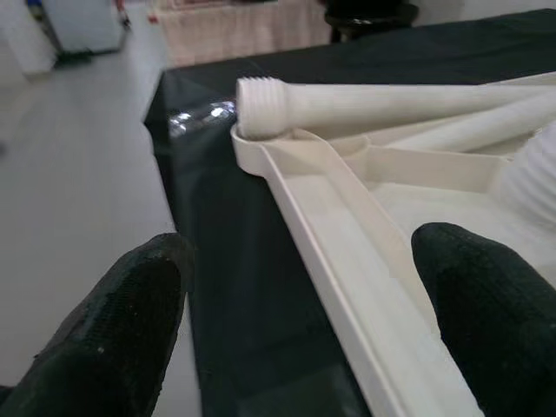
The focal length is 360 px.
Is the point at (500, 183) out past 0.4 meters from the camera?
No.
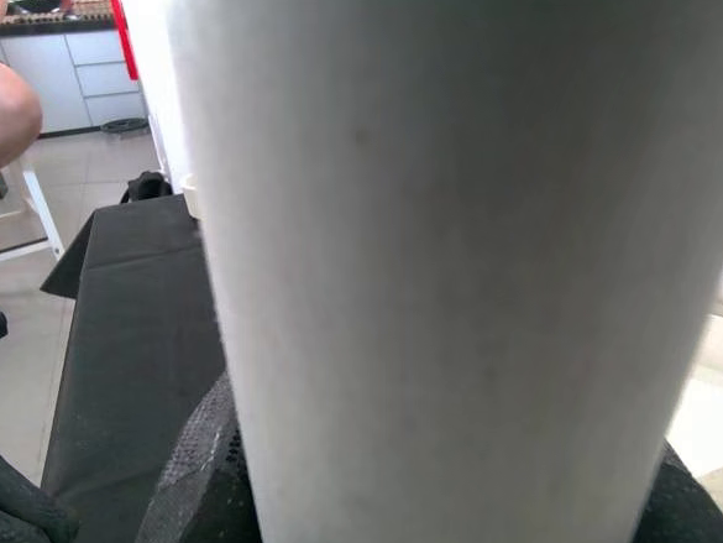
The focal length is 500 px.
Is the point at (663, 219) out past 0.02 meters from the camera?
Yes.
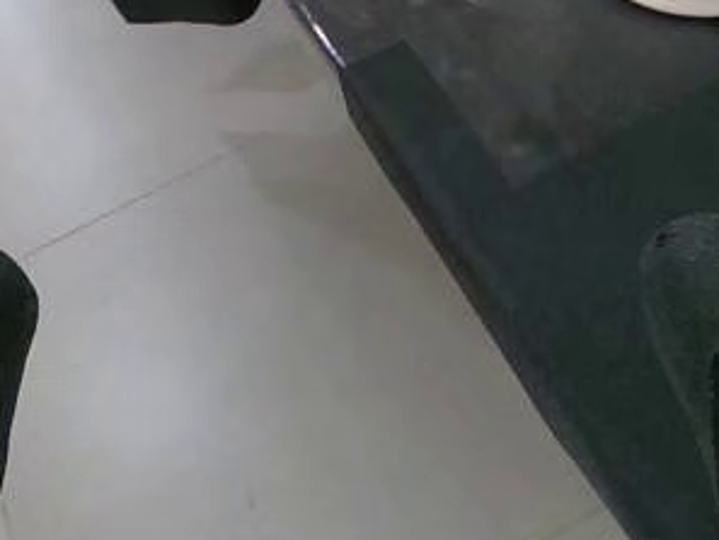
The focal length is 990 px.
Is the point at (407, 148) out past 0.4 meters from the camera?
No.
